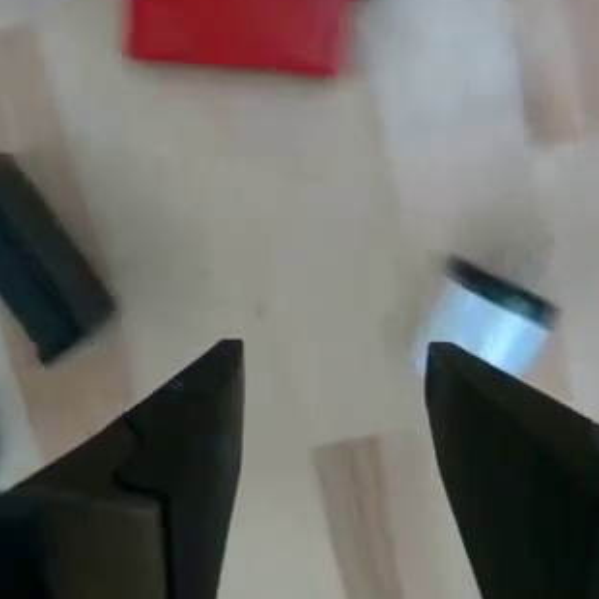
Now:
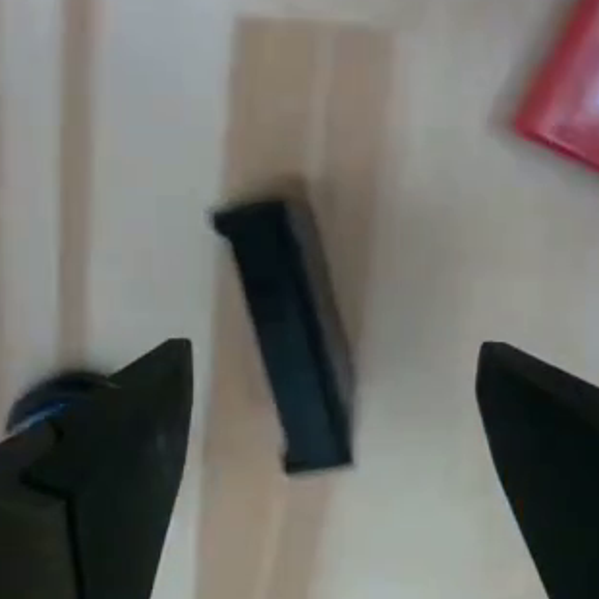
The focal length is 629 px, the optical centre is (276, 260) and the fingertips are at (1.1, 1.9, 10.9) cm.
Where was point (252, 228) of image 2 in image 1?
out of view
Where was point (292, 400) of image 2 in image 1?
[20, 303]
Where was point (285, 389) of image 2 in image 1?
[11, 296]
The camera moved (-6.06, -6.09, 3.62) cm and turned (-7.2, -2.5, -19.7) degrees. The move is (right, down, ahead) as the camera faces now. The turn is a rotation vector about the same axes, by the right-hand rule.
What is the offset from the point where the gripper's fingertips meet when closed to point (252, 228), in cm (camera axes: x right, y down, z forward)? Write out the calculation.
In image 1: out of view, so can't triangulate
Depth by eye ≈ 12.3 cm
Right of the camera = (x - centre x) · depth / focal length = (252 - 276) · 12.3 / 629 = -0.5 cm
Down from the camera = (y - centre y) · depth / focal length = (228 - 260) · 12.3 / 629 = -0.6 cm
From the fingertips = (right, down, depth) - fingertips = (-0.5, -0.6, 12.3) - (1.1, 1.9, 10.9) = (-1.6, -2.5, 1.4) cm
Between the fingers? no
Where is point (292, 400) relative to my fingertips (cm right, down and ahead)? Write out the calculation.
In image 1: (20, 303)
Lens distortion: small
Without the rotation = (20, 303) rotated by (7.2, 2.5, 19.7) degrees = (63, 142)
Disparity in y = 142 - 400 = -258 px
Pixels from centre = 142 - 260 = -118 px
Depth = (focal length · move down - pixels from centre · move ahead) / disparity = (629 · (-6.09) - (-118) · 3.62) / (-258) = (-3830.61 - (-427.16)) / (-258) = -3403.45 / (-258) = 13.2 cm
Right of the camera = (x - centre x) · depth / focal length = (292 - 276) · 13.2 / 629 = 0.3 cm
Down from the camera = (y - centre y) · depth / focal length = (400 - 260) · 13.2 / 629 = 2.9 cm
From the fingertips = (right, down, depth) - fingertips = (0.3, 2.9, 13.2) - (1.1, 1.9, 10.9) = (-0.8, 1.0, 2.3) cm
Between the fingers? no
